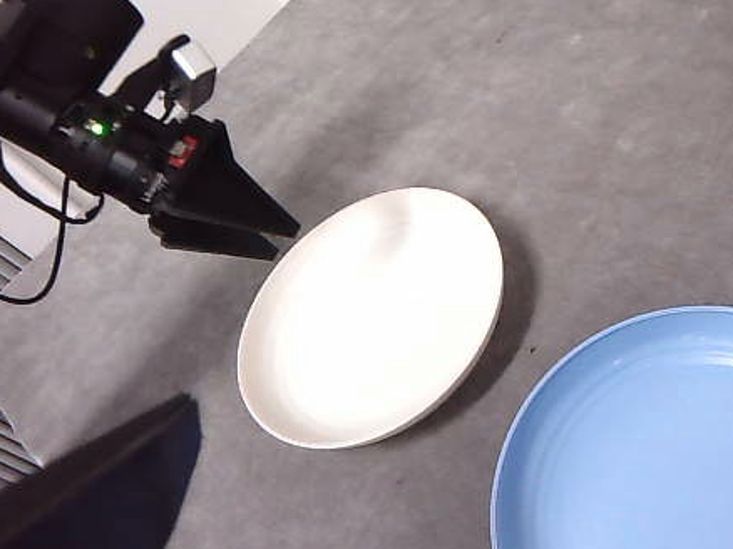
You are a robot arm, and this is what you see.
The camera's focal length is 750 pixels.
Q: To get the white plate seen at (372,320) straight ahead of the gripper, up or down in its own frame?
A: down
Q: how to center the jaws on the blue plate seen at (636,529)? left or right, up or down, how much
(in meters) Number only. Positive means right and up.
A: [0.077, -0.194]
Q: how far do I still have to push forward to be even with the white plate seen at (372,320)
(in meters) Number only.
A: 0.358
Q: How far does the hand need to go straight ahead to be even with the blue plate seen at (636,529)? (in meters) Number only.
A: 0.186
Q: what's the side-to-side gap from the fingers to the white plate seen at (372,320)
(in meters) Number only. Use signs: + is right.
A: -0.072
